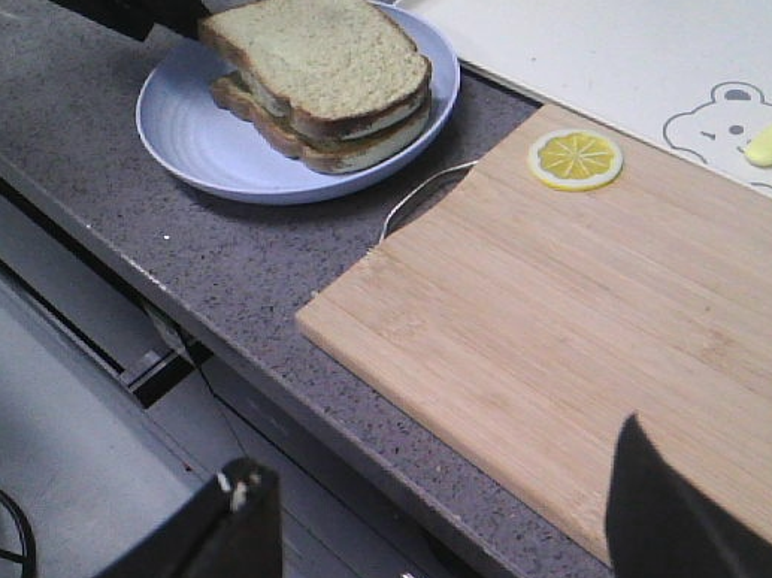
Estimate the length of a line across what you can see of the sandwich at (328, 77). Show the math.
Actual size ~ 14.2 cm
Edges: (231, 111), (415, 47)
Apparent size = sqrt((415 - 231)**2 + (111 - 47)**2) = 195 px
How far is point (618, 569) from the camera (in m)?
0.109
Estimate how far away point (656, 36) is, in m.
0.570
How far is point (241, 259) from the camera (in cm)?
45.5
